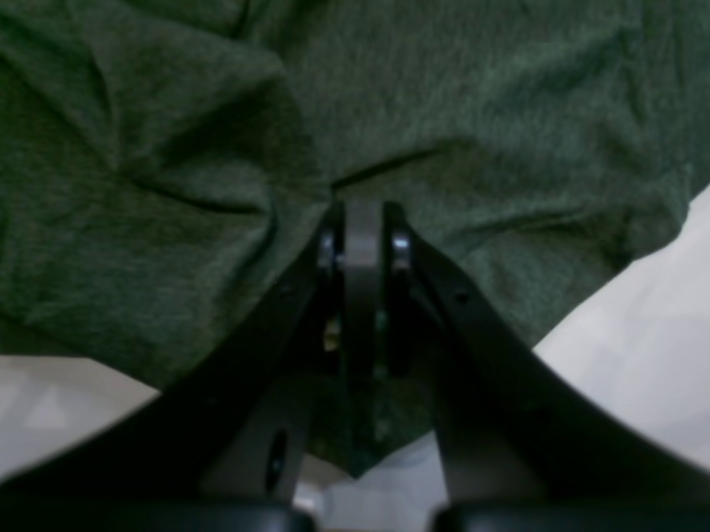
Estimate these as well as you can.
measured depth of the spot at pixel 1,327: 15 cm.
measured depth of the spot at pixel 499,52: 13 cm.
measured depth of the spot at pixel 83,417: 16 cm.
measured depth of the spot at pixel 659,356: 14 cm.
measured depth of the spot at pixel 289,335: 7 cm.
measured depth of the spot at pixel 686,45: 12 cm.
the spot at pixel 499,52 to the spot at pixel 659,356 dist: 12 cm.
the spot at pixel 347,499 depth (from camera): 16 cm.
